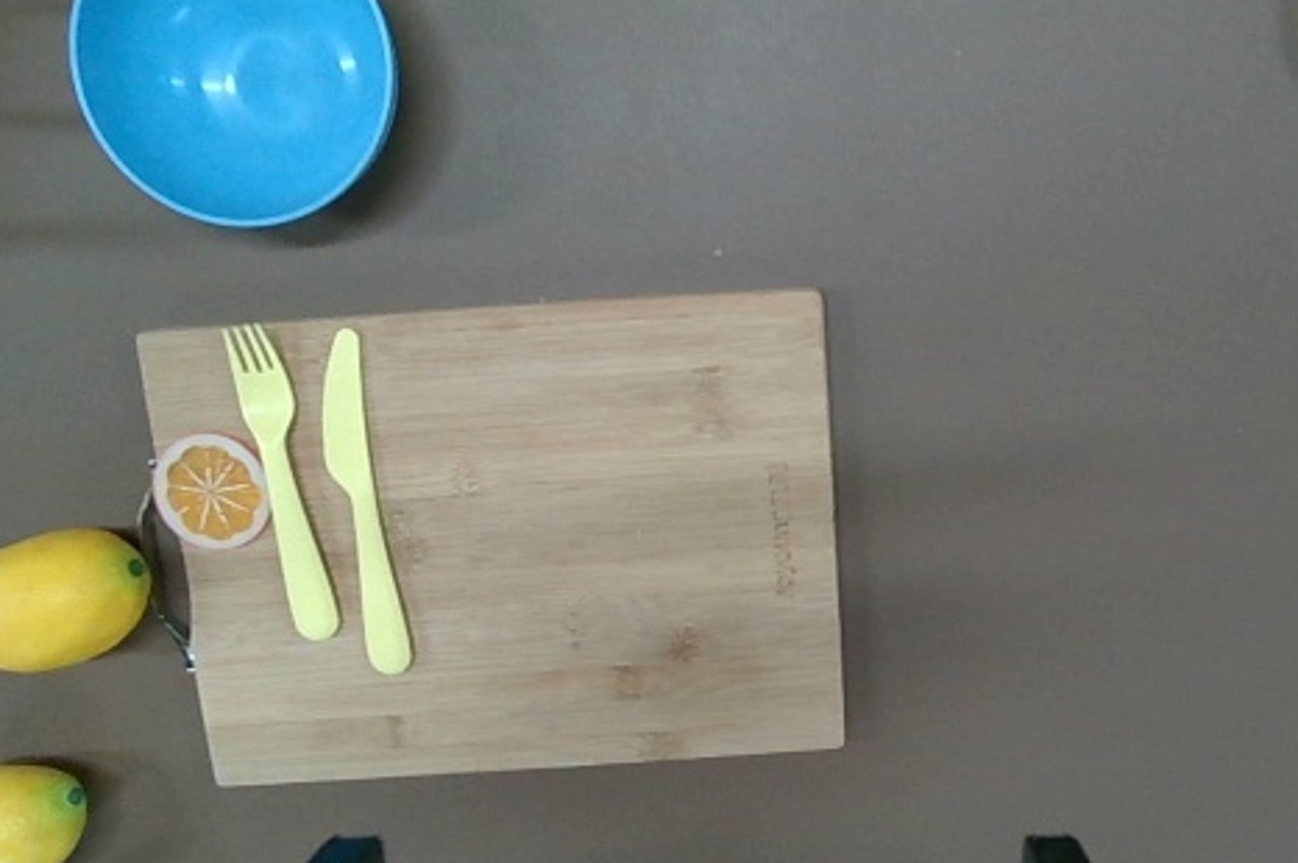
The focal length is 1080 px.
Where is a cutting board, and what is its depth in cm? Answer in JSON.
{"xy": [608, 469], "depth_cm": 53.3}
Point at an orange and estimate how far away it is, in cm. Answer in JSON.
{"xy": [213, 502], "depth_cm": 52.7}
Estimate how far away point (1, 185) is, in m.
0.514
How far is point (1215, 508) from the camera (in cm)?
55.8
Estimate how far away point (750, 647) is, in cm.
55.3
